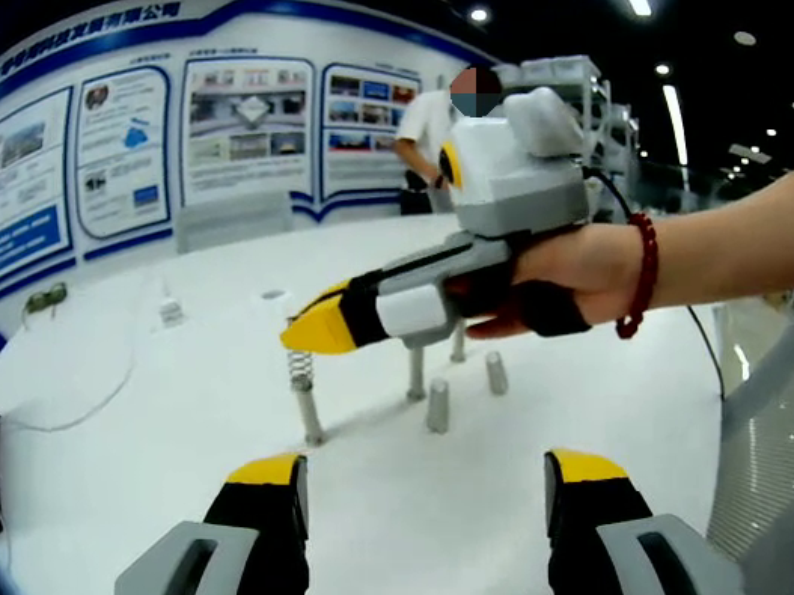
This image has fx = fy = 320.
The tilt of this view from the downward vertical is 68 degrees.
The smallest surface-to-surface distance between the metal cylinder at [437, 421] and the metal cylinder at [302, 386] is 78 mm.
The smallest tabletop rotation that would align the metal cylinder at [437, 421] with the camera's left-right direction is 83 degrees.
